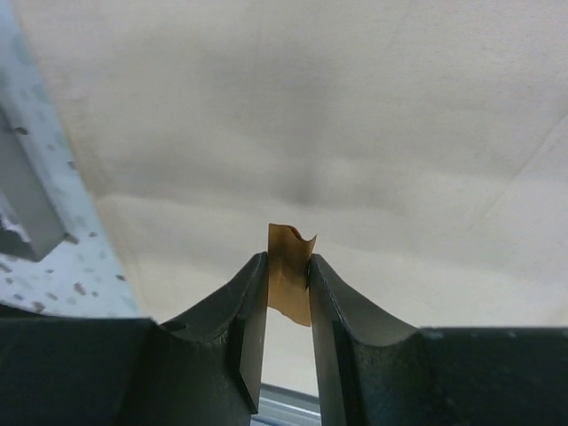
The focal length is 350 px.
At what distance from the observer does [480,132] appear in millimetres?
156

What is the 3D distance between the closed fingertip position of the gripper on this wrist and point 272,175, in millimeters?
66

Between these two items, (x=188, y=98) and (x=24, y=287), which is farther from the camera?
(x=24, y=287)

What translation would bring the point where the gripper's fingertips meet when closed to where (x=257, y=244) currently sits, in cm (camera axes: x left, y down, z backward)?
(2.1, 0.0, -8.9)

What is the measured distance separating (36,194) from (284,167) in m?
0.20

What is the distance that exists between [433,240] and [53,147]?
255mm

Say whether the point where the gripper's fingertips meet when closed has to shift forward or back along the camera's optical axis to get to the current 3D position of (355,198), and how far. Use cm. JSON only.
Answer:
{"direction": "forward", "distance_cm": 4.6}

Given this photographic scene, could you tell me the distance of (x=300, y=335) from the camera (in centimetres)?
29.5

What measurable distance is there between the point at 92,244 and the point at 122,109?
15.0cm

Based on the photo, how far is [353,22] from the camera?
14.2 cm

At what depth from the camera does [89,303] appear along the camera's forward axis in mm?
367

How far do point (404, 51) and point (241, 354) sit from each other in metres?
0.13

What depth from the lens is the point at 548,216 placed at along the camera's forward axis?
17.3 cm

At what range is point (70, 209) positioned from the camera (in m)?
0.28

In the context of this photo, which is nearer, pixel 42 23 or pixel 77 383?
pixel 77 383

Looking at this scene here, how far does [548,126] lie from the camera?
0.484ft

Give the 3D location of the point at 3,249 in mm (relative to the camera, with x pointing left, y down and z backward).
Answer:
(245, 27, -294)

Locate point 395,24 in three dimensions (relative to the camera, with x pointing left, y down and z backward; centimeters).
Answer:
(-4.2, -7.8, -13.9)

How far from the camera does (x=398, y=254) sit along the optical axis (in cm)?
21.2

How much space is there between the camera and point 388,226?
202 mm

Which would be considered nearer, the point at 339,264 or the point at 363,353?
the point at 363,353

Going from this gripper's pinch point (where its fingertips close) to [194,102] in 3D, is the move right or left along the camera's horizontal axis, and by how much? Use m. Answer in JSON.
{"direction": "left", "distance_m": 0.049}

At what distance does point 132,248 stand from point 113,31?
159 millimetres

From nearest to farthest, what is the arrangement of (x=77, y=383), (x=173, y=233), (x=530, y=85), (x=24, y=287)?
1. (x=77, y=383)
2. (x=530, y=85)
3. (x=173, y=233)
4. (x=24, y=287)

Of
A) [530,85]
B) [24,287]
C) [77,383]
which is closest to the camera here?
[77,383]

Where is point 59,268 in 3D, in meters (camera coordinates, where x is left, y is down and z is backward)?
(0.225, 0.049, -0.337)

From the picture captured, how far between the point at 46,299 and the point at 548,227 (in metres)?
0.47
